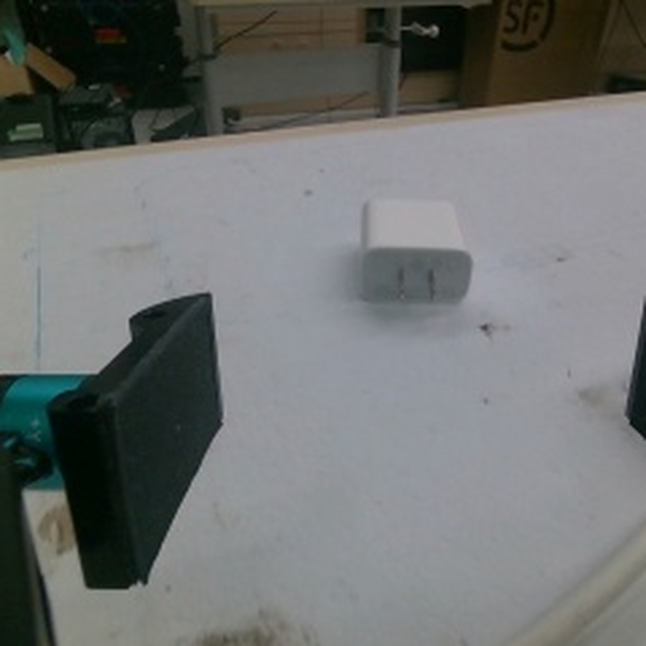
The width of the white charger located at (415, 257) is 4.1 centimeters.
